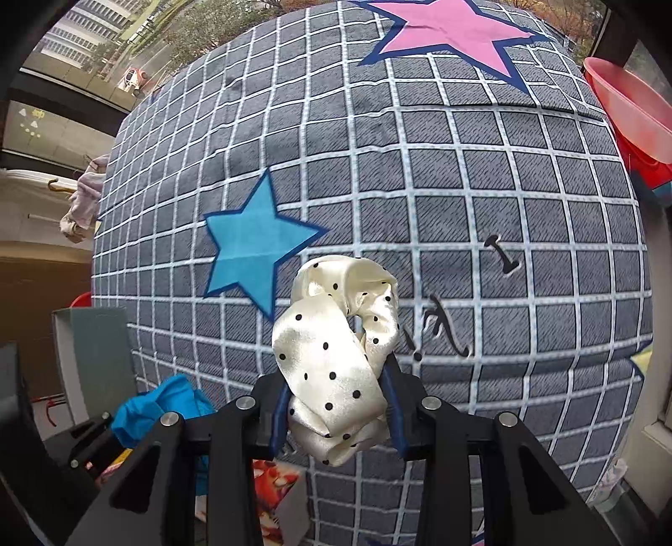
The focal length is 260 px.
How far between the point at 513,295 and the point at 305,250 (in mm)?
157

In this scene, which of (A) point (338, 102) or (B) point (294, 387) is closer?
(B) point (294, 387)

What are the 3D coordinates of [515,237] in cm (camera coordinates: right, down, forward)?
(12.3, -3.4, 14.8)

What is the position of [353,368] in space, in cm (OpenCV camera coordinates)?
(0.5, 2.6, 7.9)

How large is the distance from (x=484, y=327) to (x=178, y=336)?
28.9 centimetres

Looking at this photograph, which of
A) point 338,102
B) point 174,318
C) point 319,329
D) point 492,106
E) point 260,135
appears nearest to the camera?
point 319,329

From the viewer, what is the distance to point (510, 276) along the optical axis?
5.89 inches

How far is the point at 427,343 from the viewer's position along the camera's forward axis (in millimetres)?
164

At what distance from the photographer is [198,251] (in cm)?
23.2

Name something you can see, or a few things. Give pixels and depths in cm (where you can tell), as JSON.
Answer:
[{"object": "quilt", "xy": [462, 189], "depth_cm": 16.0}, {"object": "blue cloth", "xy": [164, 407]}]

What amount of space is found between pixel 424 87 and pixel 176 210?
0.286 metres

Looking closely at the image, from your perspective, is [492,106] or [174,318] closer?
[492,106]

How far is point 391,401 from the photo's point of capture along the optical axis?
0.085 metres

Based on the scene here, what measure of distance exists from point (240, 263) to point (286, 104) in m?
0.164

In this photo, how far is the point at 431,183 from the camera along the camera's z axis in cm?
16.6

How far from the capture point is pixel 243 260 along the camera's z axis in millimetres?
215

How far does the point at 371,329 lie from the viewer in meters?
0.107

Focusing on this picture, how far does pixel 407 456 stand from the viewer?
2.55 inches
